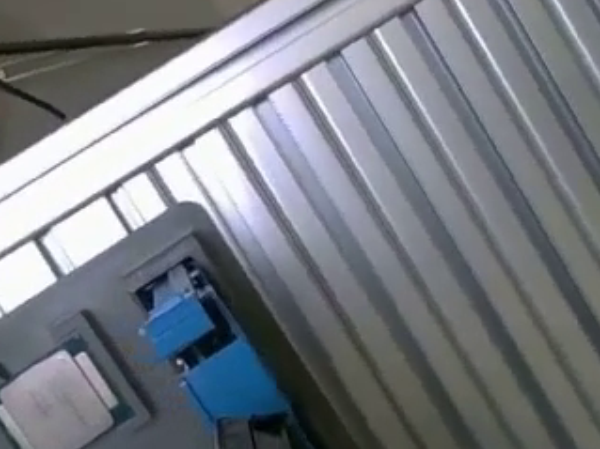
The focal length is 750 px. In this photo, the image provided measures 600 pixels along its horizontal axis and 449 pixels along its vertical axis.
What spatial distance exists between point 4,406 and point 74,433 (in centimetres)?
3.3

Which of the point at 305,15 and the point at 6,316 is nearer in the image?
the point at 6,316

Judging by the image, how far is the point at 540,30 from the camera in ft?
1.22

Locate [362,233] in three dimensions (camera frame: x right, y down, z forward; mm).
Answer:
(28, 4, 360)

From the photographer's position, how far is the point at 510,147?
37.1cm

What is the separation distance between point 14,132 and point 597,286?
0.89m

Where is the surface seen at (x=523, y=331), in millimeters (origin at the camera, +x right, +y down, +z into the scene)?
(105, 51, 375)

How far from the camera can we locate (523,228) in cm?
37.3

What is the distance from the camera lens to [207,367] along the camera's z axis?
0.656 ft

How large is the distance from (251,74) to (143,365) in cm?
14.3

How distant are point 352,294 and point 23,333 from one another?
154 mm

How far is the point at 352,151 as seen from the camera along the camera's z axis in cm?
35.8

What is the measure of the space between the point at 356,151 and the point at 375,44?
0.05m

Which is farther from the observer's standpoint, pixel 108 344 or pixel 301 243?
pixel 301 243

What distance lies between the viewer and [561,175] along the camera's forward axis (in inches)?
14.78

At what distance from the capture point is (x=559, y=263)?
0.38 m

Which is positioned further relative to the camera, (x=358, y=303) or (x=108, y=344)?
(x=358, y=303)

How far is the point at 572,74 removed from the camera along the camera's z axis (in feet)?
1.23

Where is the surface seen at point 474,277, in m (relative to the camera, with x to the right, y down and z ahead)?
(0.081, 0.025, 0.370)

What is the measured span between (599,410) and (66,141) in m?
0.28

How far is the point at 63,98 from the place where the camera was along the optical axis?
1.07 metres
